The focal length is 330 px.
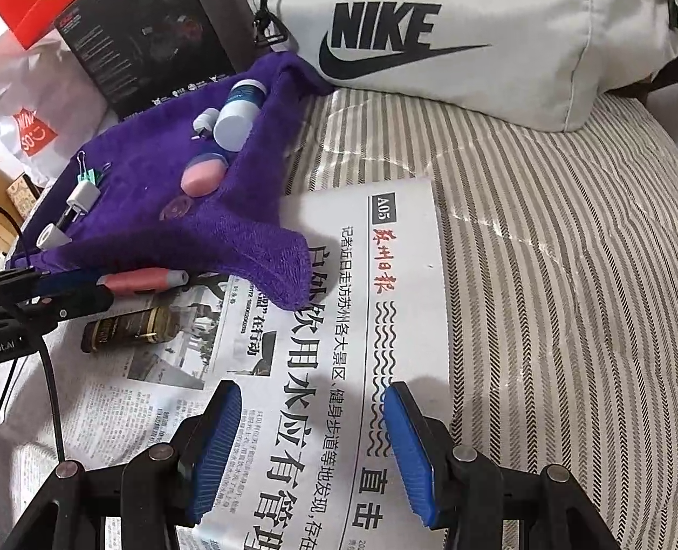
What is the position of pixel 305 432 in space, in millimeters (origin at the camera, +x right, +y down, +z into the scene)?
(-13, 65, 124)

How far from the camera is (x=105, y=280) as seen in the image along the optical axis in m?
0.19

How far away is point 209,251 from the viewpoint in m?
0.17

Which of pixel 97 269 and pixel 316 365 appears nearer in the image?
pixel 316 365

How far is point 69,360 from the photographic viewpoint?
181mm

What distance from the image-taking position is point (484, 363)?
4.94 inches

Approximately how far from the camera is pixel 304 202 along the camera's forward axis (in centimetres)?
19.5

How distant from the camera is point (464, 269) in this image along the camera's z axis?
0.15 meters

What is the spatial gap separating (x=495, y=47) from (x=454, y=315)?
0.17 meters

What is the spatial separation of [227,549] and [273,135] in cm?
23.6

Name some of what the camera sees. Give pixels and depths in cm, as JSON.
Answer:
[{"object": "pink tube", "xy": [141, 280], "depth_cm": 18.8}, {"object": "newspaper", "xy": [333, 369], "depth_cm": 13.8}]

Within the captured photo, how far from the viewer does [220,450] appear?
0.08 meters

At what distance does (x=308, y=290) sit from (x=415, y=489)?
9.9 centimetres

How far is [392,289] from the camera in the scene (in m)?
0.15

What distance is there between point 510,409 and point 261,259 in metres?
0.13

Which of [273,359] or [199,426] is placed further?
[273,359]

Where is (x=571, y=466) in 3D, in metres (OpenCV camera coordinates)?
(0.096, 0.073, 0.092)

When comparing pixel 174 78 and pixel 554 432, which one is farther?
pixel 174 78
